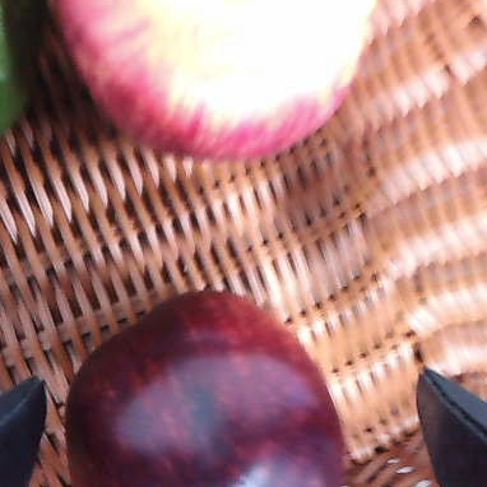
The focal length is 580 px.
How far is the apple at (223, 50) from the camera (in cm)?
11.8
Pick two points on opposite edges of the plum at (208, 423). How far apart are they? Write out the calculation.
Actual size ≈ 5.7 cm
Edge pixels: (65, 423), (341, 423)
Apparent size = 341 - 65 = 276 px
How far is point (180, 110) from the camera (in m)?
0.112
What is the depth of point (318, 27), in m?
0.112
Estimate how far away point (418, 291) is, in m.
0.176
